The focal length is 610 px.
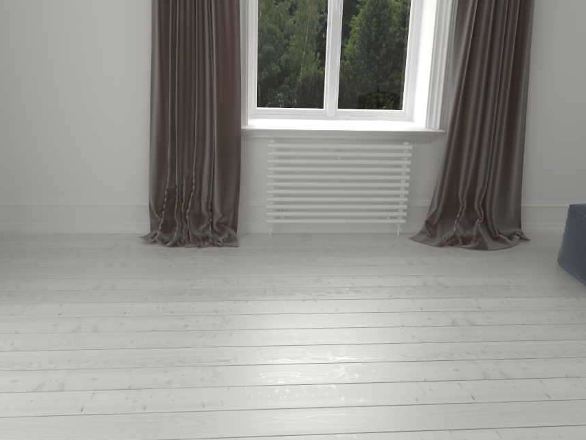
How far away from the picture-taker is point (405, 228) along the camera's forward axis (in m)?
3.97

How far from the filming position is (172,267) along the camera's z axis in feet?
10.9

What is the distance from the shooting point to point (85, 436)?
1.97 m

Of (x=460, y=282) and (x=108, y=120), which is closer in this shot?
(x=460, y=282)

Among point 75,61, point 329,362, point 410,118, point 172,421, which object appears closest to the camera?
point 172,421

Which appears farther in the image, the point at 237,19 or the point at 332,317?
the point at 237,19

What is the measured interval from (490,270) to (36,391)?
238cm

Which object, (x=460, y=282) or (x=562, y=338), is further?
(x=460, y=282)

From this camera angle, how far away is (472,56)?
11.8ft

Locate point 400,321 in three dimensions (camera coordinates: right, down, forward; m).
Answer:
(0.49, 0.46, 2.79)

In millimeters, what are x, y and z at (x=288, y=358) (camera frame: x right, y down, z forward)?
(-19, 555, 2454)

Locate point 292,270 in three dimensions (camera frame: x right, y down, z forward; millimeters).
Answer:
(-4, 274, 3315)

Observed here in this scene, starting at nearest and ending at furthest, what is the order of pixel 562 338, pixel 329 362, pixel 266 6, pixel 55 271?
1. pixel 329 362
2. pixel 562 338
3. pixel 55 271
4. pixel 266 6

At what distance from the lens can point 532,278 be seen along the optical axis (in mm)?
3305

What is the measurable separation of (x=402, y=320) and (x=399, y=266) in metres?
0.66

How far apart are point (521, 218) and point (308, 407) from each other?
8.13ft

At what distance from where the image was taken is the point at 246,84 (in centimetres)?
364

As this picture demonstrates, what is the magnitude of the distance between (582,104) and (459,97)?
0.89 m

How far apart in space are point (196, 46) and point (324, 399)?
2144 mm

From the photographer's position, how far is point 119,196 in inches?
148

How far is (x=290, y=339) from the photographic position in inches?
102

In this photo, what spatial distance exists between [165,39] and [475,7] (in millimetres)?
1768

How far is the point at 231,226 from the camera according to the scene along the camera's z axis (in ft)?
12.2
